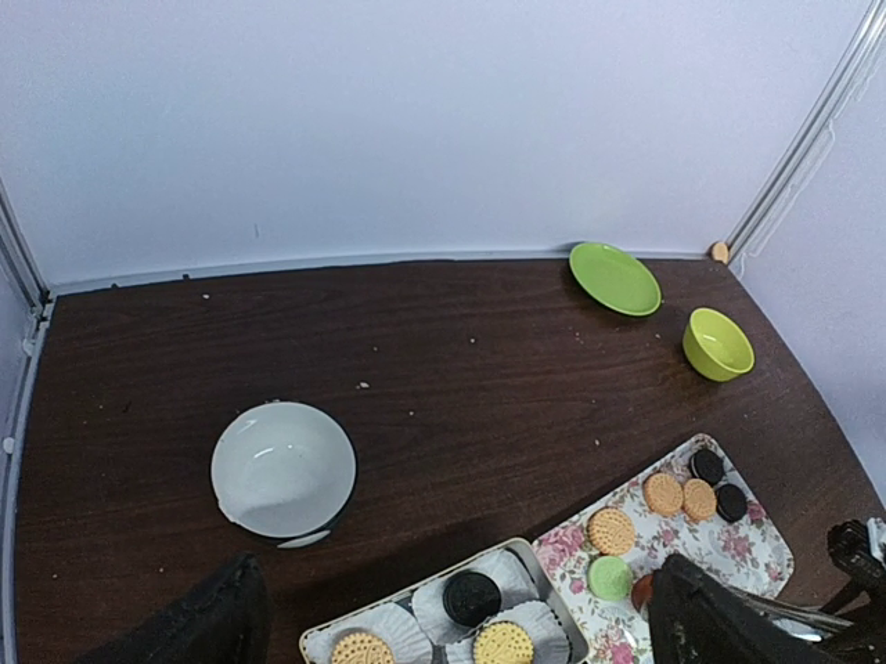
depth from camera for the black cookie near (472, 595)
Answer in metres. Digits only. 0.334
How much farther forward along the approach axis is the orange cookie near (699, 501) than the fingertips (metres)? Digits only. 0.270
Left of the end effector or right of it, where's the black cookie near (472, 595)? right
Tell me the along-axis distance from the gripper's tips to the yellow cookie near (503, 642). Answer in metres. Digits only. 0.127
Which side would I find the yellow cookie near (503, 642) on relative to my fingers, left or right? right
Is the tool tip left of the orange cookie near (699, 501)? Answer yes or no. yes
For alignment with the black cookie near (472, 595), how much vertical motion in the tool frame does the gripper need (metres)? 0.232 down
